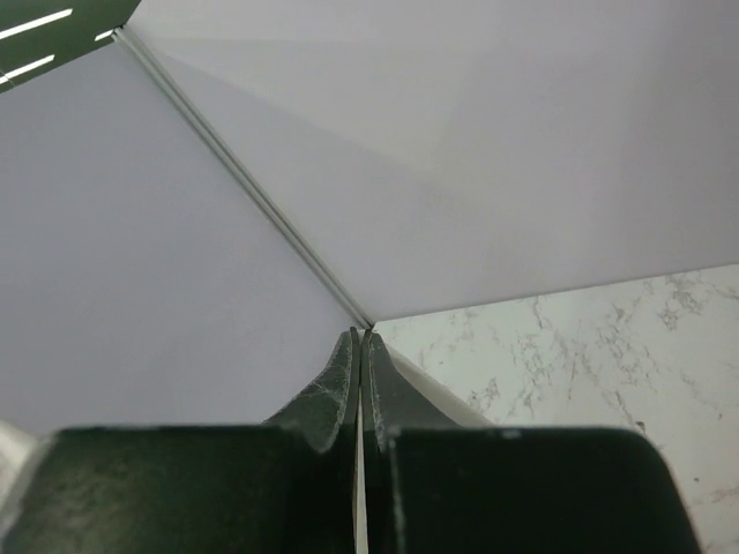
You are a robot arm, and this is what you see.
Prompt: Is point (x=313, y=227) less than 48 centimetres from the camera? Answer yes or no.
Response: no

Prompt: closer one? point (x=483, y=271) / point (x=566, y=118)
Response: point (x=566, y=118)

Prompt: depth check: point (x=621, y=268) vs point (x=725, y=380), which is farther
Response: point (x=621, y=268)

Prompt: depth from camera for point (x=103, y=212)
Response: 87.7 centimetres

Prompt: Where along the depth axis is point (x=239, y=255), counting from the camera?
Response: 108.2 centimetres

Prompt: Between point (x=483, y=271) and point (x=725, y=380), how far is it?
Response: 48.3 centimetres

